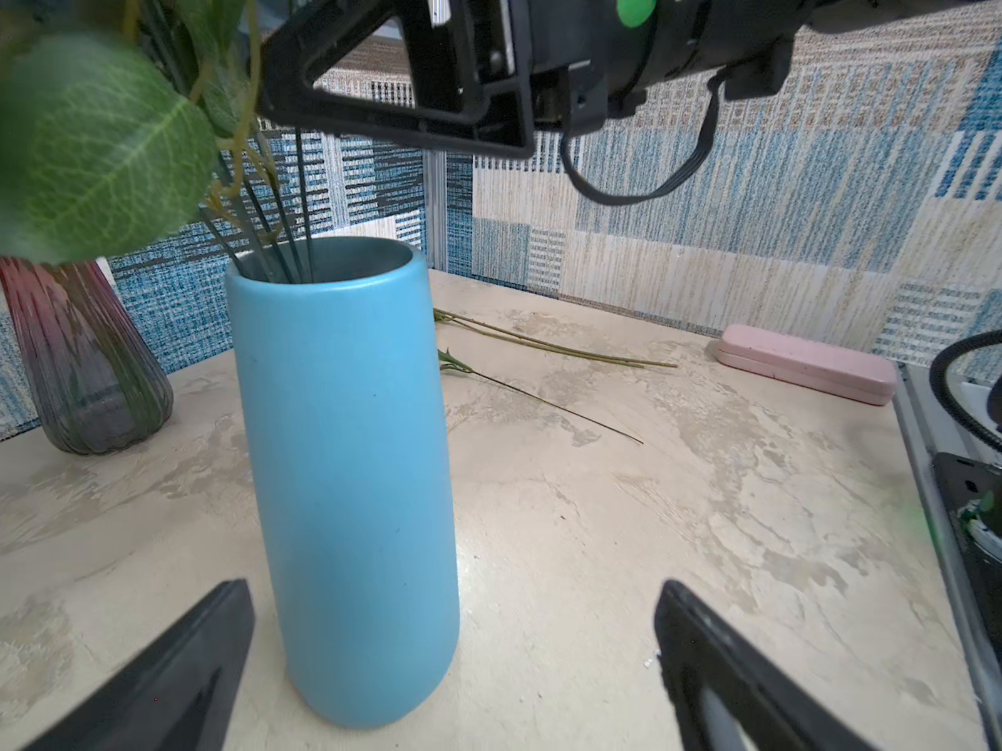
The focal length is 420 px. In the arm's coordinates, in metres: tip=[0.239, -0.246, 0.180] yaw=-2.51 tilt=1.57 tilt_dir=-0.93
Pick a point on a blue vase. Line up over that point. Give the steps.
Blue vase: at (337, 363)
Going straight down, the gripper lands: below the image
Gap right in the image ≈ -0.034 m
Gap up in the image ≈ 0.061 m
Image right, in the arm's axes = (cos(yaw), sin(yaw)) = (cos(-2.51), sin(-2.51)) = (-0.807, -0.590)
Image up, in the arm's axes = (-sin(yaw), cos(yaw)) = (0.590, -0.807)
Move = gap right × image right + gap up × image up = -0.034 × (-0.807, -0.590) + 0.061 × (0.590, -0.807) = (0.063, -0.029) m
New position = tip + move = (0.239, -0.246) + (0.063, -0.029) = (0.302, -0.275) m
Length of the move = √(0.063² + (-0.029)²) = 0.069 m
Lined up to begin with (within 0.02 m)? 0.069 ≥ 0.02, so no
